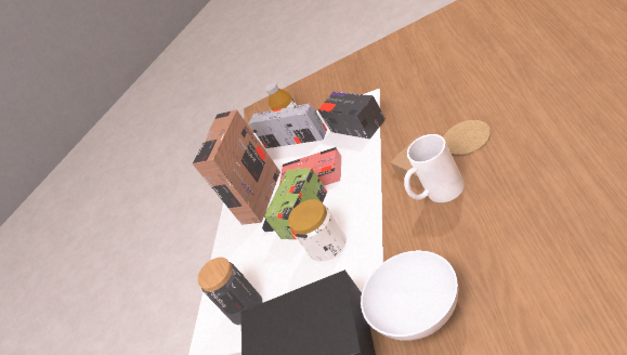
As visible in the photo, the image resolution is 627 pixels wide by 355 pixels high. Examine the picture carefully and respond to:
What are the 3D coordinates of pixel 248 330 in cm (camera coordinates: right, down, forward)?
(-11.4, 26.7, 111.9)

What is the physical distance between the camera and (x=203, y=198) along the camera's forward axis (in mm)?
2820

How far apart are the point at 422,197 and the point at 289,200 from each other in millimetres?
271

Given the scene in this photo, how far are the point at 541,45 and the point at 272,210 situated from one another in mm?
690

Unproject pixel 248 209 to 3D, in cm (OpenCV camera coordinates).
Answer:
(-14.4, 7.1, 141.2)

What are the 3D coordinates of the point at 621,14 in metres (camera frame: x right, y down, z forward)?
(0.644, -0.343, 1.376)

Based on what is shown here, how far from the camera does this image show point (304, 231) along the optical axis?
120.6 centimetres

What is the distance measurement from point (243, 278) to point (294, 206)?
0.185 meters

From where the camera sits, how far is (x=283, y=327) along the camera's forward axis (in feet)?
3.572

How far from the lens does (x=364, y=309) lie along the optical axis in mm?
1078

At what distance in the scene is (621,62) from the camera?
1.280 metres

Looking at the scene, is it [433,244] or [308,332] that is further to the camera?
[433,244]

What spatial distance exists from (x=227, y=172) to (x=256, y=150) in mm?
126

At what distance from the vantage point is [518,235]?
3.636ft

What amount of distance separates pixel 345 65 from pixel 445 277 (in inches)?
32.28

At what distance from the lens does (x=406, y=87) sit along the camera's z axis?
1546mm

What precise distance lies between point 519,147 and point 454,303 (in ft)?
1.270

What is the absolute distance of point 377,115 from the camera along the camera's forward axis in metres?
1.468

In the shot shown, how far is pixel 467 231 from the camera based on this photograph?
3.817 feet
